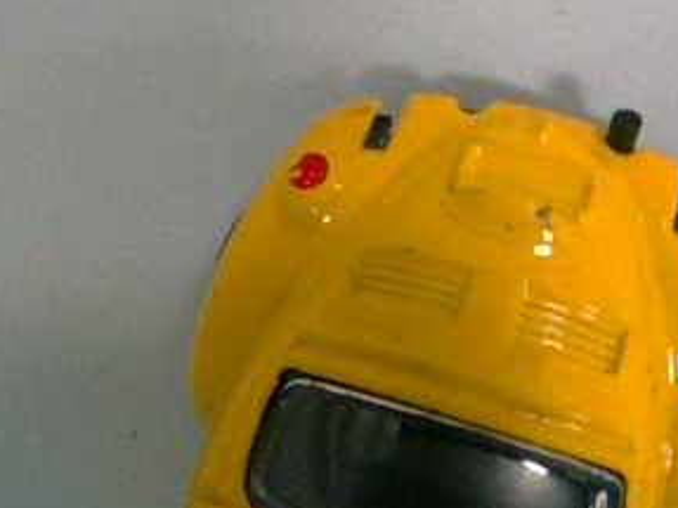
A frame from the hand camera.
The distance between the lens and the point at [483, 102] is 3.8 inches.
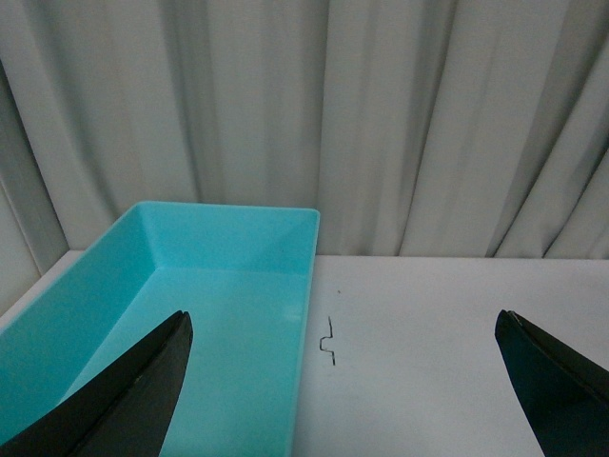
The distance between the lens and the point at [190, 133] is 18.4 inches.
